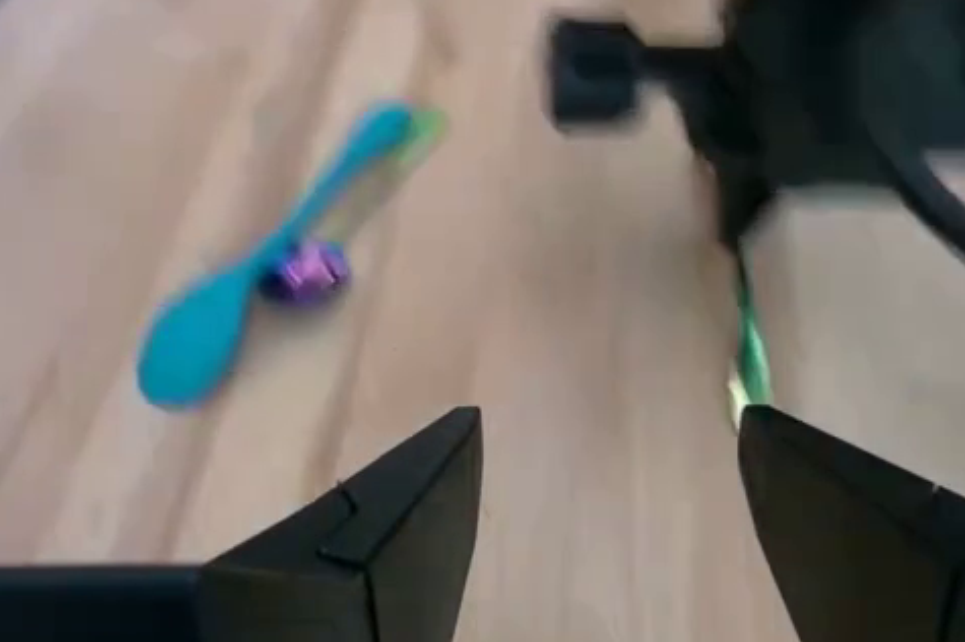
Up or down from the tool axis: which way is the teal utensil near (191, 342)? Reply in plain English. Go down.
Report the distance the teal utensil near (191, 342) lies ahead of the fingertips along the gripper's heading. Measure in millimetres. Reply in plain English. Estimated 129 mm.
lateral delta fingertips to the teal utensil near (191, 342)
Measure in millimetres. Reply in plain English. I'd say 142 mm to the left.
